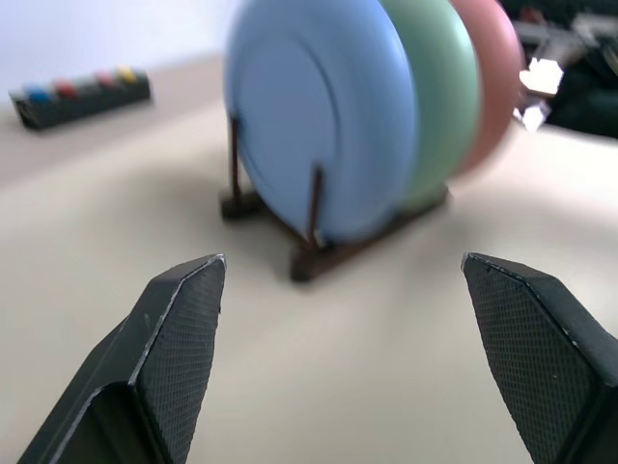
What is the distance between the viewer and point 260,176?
312 mm

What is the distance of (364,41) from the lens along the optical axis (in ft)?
0.681

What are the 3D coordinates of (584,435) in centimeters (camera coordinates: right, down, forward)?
(4.3, 3.2, 6.0)

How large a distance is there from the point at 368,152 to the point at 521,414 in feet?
0.582

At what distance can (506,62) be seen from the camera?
307 mm

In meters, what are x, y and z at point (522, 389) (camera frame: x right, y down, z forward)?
(0.042, 0.031, 0.075)

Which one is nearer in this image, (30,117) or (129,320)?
(129,320)

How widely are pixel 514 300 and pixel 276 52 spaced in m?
0.220

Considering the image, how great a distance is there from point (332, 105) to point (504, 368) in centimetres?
18.4

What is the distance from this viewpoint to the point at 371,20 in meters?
0.207

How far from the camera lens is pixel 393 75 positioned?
0.211m

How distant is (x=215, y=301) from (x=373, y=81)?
165 mm

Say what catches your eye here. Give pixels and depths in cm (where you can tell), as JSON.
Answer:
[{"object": "green plate", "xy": [445, 87]}, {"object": "blue plate", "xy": [328, 125], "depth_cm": 23.8}]

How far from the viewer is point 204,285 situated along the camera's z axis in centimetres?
8.8

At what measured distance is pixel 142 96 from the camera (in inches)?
23.00

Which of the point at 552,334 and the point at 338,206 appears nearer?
the point at 552,334

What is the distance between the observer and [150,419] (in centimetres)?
6.0
